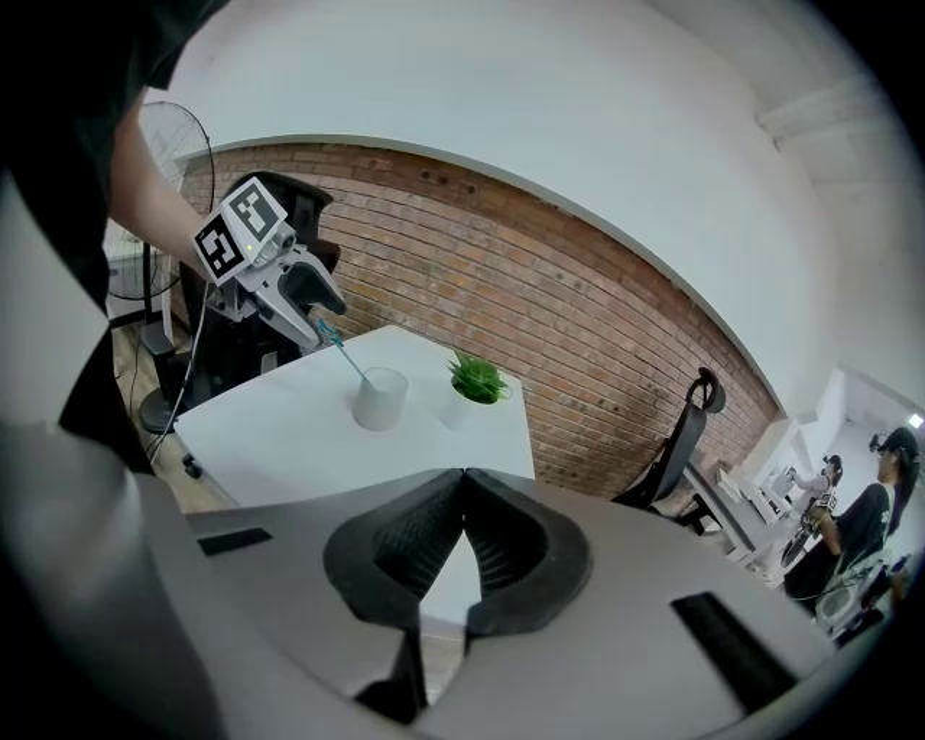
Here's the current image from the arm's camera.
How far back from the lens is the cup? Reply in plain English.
Somewhere near 36.1 cm.
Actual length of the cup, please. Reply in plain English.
Somewhere around 12.1 cm.
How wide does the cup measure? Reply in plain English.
Looks like 8.2 cm.
